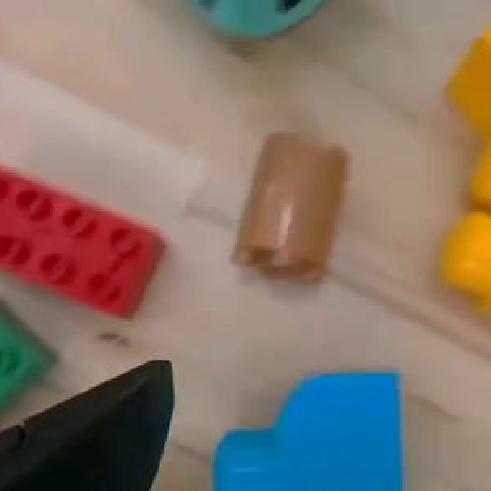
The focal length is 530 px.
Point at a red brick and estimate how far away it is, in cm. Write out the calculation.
Position in the image: (49, 239)
Edges: (33, 283), (71, 195)
Apparent size = sqrt((71 - 33)^2 + (283 - 195)^2) = 96 px
Actual size ≈ 3.1 cm
Distance from the camera = focal length * actual size / apparent size = 530 * 3.1 / 96 = 17.1 cm
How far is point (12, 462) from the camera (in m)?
0.064
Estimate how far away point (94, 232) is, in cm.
17.3
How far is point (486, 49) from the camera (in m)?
0.176
